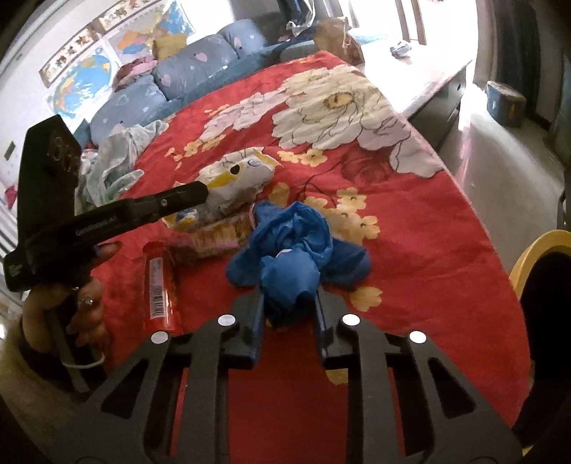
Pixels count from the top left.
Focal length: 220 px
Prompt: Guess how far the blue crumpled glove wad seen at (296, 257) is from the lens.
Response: 10.4 cm

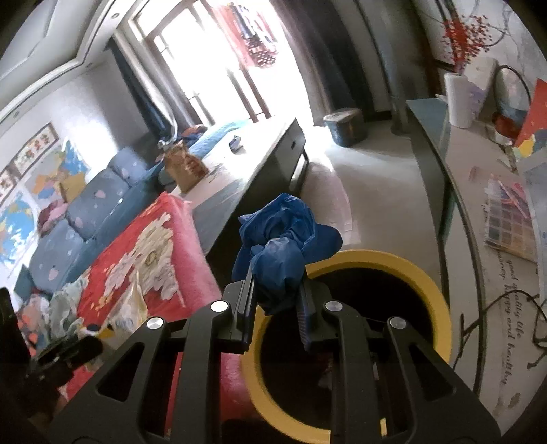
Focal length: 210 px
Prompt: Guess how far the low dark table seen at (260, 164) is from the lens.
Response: 91.6 cm

